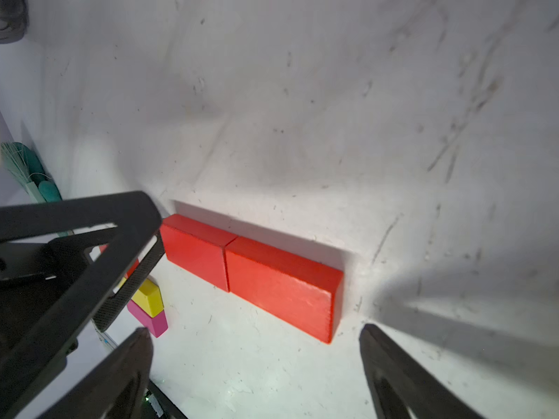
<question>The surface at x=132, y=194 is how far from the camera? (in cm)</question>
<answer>8 cm</answer>
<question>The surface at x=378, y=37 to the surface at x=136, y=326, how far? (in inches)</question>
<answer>16 in</answer>
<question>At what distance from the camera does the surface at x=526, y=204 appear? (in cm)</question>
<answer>7 cm</answer>
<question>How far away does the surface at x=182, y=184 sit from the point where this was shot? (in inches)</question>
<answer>6 in</answer>
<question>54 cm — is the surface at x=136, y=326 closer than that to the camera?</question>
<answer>Yes</answer>
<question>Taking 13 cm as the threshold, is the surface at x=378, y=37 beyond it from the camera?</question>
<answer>No</answer>
